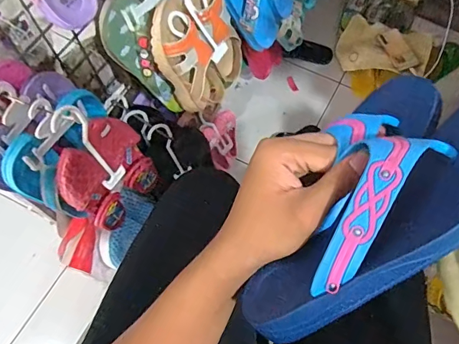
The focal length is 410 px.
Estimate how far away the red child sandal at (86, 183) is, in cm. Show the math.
Endpoints: (59, 156), (111, 190)
Physical span: about 9.4 cm
Span in the image = sqrt((111 - 59)^2 + (190 - 156)^2) = 62 px
Distance from the camera = focal length * physical span / span in the image = 410 * 9.4 / 62 = 62.2 cm
